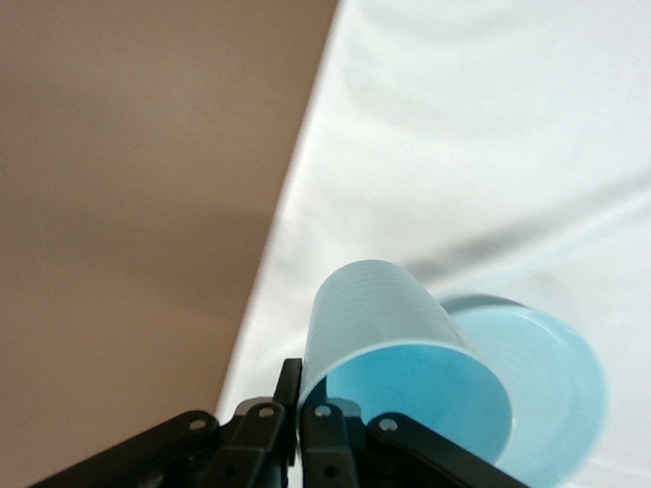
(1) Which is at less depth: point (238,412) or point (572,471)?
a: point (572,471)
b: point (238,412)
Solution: b
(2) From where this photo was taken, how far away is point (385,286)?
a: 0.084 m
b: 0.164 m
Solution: b
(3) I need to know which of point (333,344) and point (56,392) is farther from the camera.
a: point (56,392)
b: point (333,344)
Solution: a
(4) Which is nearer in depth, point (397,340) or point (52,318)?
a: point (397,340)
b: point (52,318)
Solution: a
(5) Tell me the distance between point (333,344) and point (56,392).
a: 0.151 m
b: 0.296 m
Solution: b
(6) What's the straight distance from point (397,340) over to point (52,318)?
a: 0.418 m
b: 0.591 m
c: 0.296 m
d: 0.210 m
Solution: c
